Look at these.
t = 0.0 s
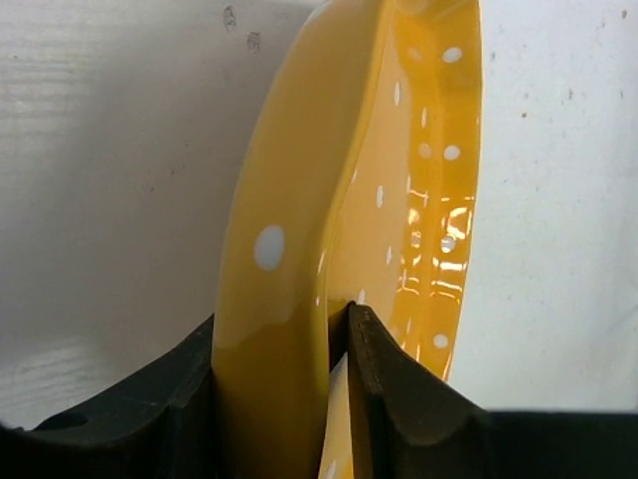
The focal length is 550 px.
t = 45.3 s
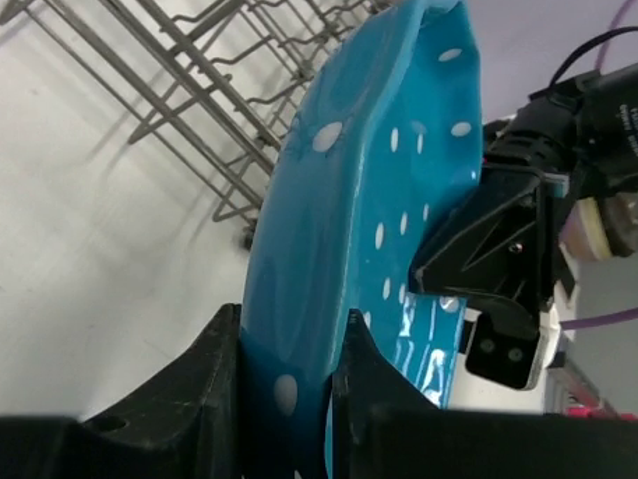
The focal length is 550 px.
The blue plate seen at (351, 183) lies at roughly 111mm from the camera.
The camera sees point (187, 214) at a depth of 460mm.
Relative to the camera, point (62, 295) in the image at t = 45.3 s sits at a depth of 370mm.
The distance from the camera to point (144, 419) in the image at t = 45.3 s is 72mm.
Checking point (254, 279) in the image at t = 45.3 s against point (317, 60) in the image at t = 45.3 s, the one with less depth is point (254, 279) in the image at t = 45.3 s.
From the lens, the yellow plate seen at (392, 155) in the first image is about 212mm away.
